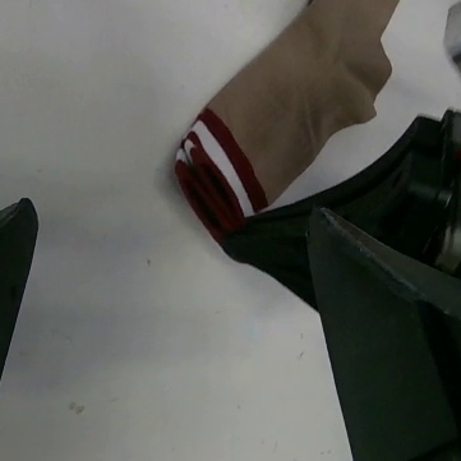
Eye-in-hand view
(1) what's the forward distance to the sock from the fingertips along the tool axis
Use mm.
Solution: 168 mm
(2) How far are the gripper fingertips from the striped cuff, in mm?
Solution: 122 mm
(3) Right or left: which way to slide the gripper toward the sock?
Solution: Right
